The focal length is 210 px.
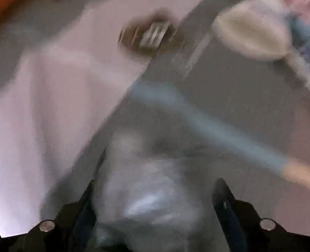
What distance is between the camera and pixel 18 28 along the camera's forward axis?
242 mm

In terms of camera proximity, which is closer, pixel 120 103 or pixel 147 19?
pixel 120 103

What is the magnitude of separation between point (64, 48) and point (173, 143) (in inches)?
6.32

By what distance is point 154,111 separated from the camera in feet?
0.557

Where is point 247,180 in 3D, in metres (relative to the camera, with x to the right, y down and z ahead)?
(0.067, 0.040, 0.141)

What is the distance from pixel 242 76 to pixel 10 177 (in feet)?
0.739

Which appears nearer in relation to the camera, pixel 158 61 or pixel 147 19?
pixel 158 61

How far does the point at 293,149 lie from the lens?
0.154 m

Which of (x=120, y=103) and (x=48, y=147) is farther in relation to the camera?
(x=120, y=103)

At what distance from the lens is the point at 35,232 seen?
0.067 metres

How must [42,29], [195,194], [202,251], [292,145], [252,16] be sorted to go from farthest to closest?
1. [42,29]
2. [252,16]
3. [292,145]
4. [195,194]
5. [202,251]

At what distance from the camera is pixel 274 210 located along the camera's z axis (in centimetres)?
12.9

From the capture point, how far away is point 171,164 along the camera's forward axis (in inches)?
5.80

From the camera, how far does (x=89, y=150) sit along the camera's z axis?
151 mm

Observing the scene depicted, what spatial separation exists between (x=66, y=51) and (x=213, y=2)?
0.221 meters

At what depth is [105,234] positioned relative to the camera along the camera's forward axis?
0.120 metres

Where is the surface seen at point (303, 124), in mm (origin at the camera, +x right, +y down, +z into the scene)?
(141, -2, 167)

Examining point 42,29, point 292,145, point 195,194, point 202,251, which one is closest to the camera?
point 202,251

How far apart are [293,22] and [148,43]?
213 mm

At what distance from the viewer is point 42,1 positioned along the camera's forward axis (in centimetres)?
28.3

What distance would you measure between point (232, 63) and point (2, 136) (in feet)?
0.757

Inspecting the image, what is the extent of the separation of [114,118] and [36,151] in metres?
0.068

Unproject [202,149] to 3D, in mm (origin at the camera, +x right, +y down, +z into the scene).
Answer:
(34, 17, 154)
